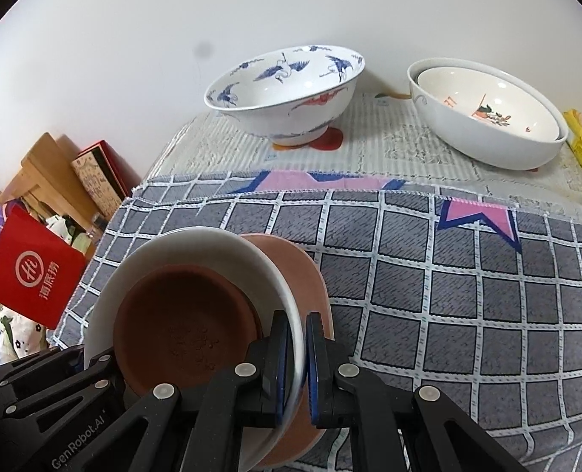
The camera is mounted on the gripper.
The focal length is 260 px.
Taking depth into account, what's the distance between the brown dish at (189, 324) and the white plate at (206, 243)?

About 0.042m.

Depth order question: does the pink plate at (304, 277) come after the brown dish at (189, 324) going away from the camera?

yep

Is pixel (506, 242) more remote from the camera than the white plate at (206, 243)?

yep

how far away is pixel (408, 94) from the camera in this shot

Roughly 0.309m.

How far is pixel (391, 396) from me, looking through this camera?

Estimated at 0.065m.

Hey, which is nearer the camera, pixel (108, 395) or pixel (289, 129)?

Pixel (108, 395) is closer.

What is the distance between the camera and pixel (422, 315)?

It's roughly 0.153m from the lens.

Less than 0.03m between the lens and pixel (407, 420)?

nope

